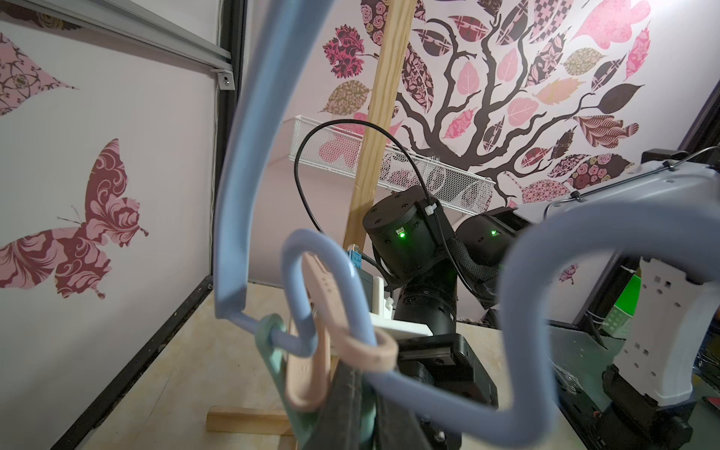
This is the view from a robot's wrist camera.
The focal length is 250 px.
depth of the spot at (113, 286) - 0.339 metres
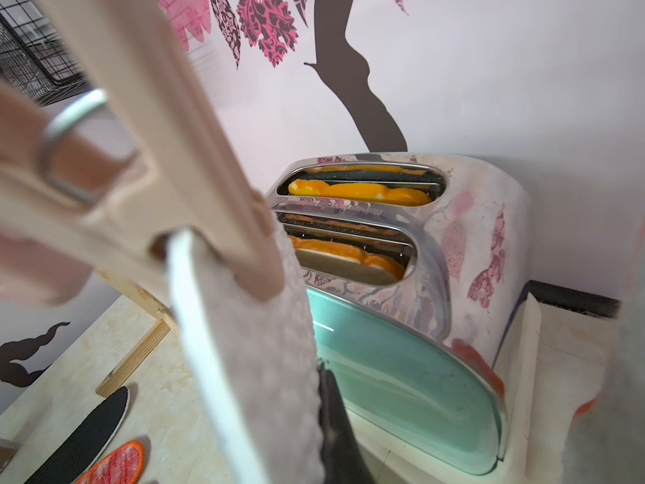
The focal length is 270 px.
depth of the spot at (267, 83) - 0.365 metres
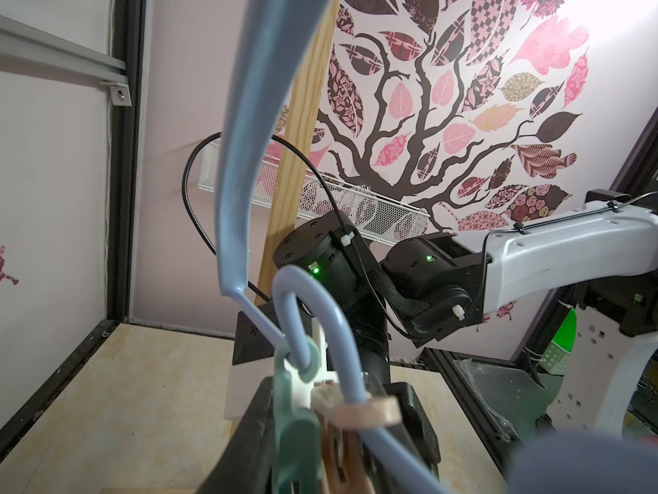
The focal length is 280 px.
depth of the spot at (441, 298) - 0.227 metres
